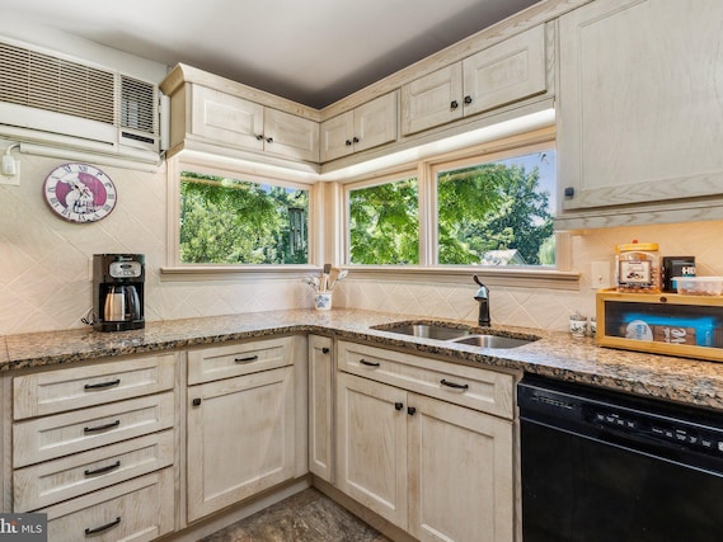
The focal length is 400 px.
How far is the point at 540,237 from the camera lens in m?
1.99

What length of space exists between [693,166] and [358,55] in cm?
165

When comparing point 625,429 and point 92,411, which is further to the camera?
point 92,411

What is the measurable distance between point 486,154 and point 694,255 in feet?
3.50

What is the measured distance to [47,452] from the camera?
56.4 inches

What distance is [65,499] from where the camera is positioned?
4.80ft

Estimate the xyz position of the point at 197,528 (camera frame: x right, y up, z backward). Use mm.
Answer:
(-738, -1163, -1810)

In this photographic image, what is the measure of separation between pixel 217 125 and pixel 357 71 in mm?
872

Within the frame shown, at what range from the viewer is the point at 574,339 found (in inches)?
64.6

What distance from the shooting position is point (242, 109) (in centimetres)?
223

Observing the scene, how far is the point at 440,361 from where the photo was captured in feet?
5.05

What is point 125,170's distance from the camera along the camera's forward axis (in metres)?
2.15

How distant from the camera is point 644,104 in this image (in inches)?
51.7

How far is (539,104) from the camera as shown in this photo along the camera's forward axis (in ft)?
5.17

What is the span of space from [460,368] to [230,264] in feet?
5.47

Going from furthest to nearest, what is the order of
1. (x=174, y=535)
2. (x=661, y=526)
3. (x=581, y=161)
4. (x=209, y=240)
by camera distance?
(x=209, y=240) > (x=174, y=535) > (x=581, y=161) > (x=661, y=526)

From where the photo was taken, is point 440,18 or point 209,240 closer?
point 440,18

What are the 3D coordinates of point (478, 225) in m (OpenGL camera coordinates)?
(0.66, 0.26, -2.25)

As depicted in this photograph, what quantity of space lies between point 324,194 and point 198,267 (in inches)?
42.3

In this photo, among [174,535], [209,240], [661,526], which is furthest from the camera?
[209,240]

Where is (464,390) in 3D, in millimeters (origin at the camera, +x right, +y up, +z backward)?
(378, -438, -1459)

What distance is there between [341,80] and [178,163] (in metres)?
1.10
